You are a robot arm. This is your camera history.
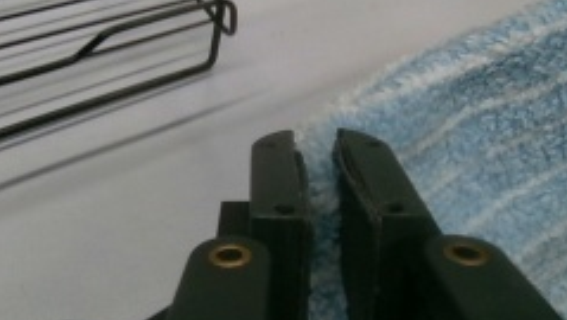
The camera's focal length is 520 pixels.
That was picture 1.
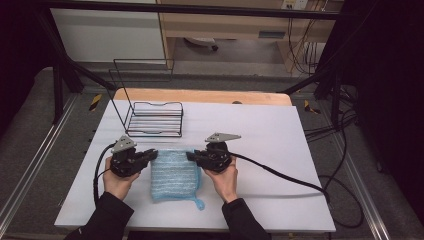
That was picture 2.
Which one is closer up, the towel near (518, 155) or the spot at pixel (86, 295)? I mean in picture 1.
the towel near (518, 155)
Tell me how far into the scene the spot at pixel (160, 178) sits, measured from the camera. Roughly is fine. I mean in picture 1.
9 inches
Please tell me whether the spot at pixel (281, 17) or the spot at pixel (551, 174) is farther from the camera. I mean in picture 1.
the spot at pixel (281, 17)
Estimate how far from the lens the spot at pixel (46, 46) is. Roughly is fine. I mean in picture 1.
10 inches
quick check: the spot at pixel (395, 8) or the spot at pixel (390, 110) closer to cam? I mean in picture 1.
the spot at pixel (390, 110)
